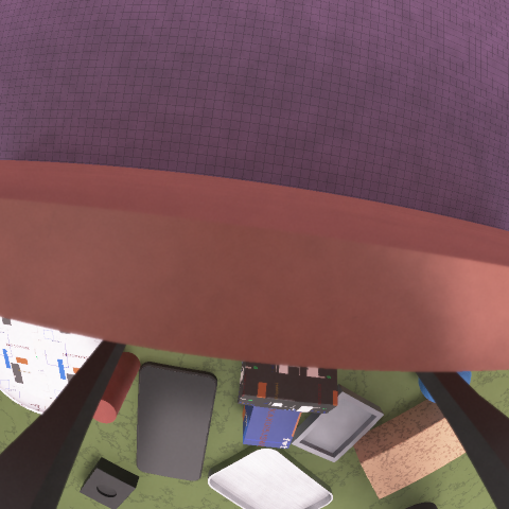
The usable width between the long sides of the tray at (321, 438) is 5 cm.
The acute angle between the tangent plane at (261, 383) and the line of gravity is 36 deg.
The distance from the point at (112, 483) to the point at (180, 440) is 12 cm.
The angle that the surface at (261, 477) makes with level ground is 0 deg.
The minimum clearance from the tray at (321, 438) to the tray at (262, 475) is 2 cm.
